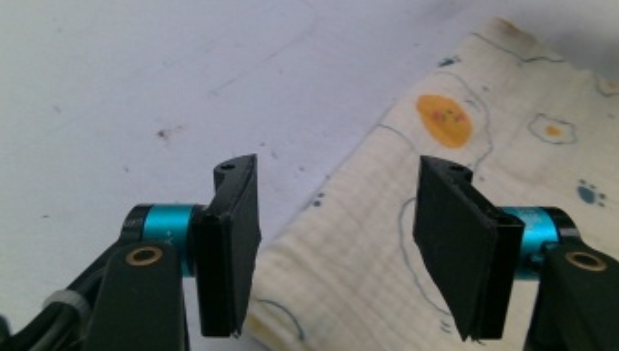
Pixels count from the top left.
Q: What distance is pixel (380,189) from the camera at? Tell me briefly.
A: 0.189 meters.
Q: How far is pixel (409,280) from me, looking through this camera? Tell me briefly.
A: Depth: 0.179 meters.
Q: I need to know which of pixel (400,117) and pixel (104,203) is farther from the camera. Answer in a sentence.
A: Pixel (400,117) is farther.
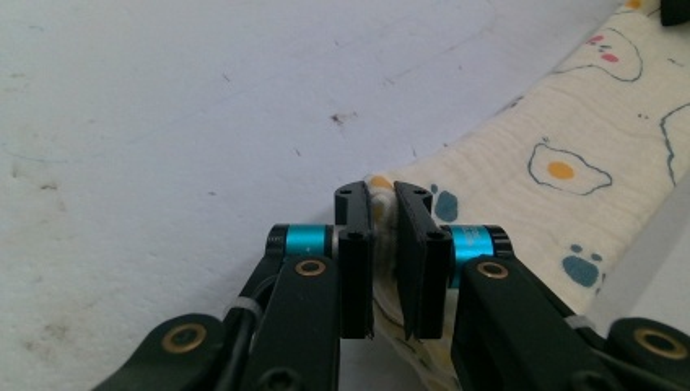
Q: What distance is pixel (446,80) from the camera at? Tell me briefly.
A: 0.192 meters.
Q: How far is pixel (64,276) from me, looking through this camera? Tell me briefly.
A: Depth: 0.112 meters.
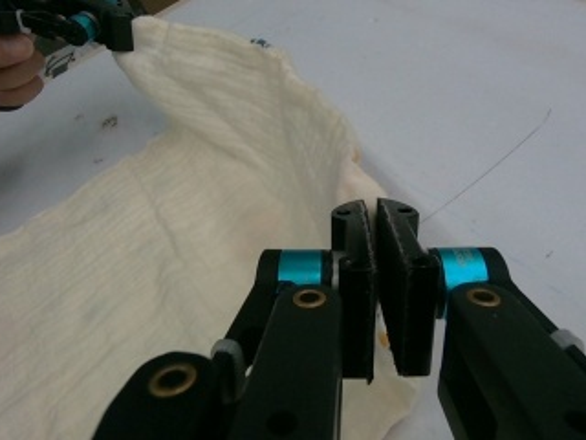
Q: What distance is pixel (114,156) from the camera at? Tell me briefly.
A: 0.349 meters.
Q: How far is pixel (506,30) from me, looking through this camera? Tell me briefly.
A: Depth: 0.279 meters.
